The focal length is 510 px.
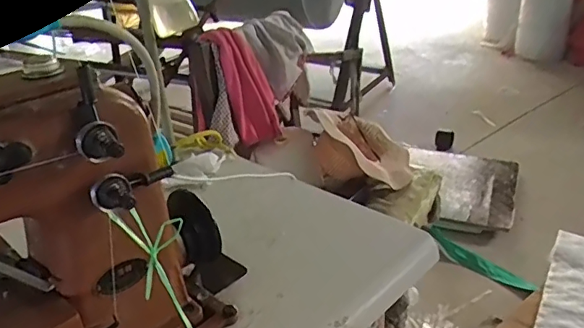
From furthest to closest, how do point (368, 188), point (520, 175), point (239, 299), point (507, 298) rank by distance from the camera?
1. point (520, 175)
2. point (507, 298)
3. point (368, 188)
4. point (239, 299)

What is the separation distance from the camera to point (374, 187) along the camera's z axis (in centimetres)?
134.1

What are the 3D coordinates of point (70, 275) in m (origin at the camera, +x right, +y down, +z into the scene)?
(-0.194, 0.098, 0.446)

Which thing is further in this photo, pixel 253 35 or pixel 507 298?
pixel 507 298

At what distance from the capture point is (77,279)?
1.472 feet

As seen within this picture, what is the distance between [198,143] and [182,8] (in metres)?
0.252

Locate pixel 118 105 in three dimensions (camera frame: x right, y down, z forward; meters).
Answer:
(-0.150, -0.051, 0.439)

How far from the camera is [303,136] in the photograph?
1362 mm

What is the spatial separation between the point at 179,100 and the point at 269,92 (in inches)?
15.80

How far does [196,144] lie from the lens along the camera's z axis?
0.941 m

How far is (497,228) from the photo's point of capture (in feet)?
6.155

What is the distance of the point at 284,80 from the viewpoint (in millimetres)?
1334

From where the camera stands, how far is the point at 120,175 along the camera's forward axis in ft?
1.409

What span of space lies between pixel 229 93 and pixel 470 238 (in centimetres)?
107.8

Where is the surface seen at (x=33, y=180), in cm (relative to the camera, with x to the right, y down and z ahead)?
(-20.0, 1.3, 39.5)

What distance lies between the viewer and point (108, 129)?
41.2 cm

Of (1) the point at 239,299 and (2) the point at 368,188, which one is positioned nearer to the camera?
(1) the point at 239,299

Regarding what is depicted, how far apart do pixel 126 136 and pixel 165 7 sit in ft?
1.314

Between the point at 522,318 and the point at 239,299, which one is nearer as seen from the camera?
the point at 239,299

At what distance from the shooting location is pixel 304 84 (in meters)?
1.544

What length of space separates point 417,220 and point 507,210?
3.041ft

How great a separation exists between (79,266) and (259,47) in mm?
987

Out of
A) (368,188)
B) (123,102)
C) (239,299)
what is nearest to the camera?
(123,102)
